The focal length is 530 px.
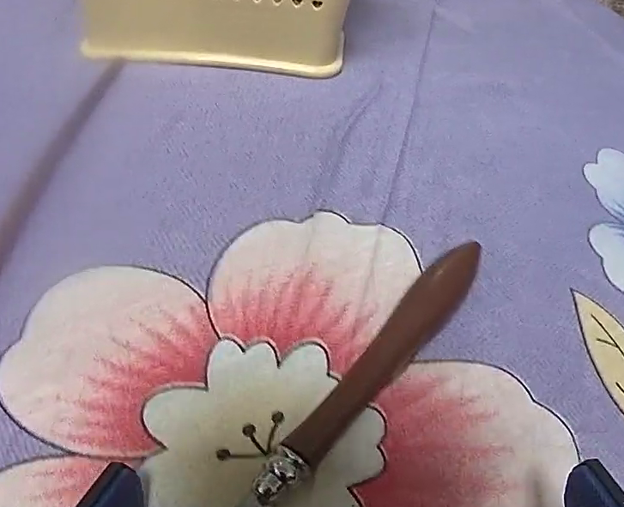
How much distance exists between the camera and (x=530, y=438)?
0.134 meters

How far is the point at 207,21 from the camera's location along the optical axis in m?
0.227

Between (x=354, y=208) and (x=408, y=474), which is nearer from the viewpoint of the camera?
(x=408, y=474)

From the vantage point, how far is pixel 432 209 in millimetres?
192

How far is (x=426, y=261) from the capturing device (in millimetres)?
174

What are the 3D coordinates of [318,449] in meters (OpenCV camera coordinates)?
(0.001, 0.049, 0.126)

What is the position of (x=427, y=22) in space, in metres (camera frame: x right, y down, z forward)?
(0.071, -0.151, 0.314)

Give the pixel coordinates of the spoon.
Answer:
(266, 492)

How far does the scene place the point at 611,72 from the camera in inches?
12.69

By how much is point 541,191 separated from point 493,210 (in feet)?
0.108

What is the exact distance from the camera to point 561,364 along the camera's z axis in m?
0.152

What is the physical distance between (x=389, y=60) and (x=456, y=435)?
20.5cm

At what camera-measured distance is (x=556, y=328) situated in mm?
162

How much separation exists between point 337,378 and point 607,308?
0.107 metres

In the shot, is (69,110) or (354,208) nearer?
(354,208)

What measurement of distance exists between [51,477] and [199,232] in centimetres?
8.9

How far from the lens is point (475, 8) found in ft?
1.149

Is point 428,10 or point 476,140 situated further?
point 428,10
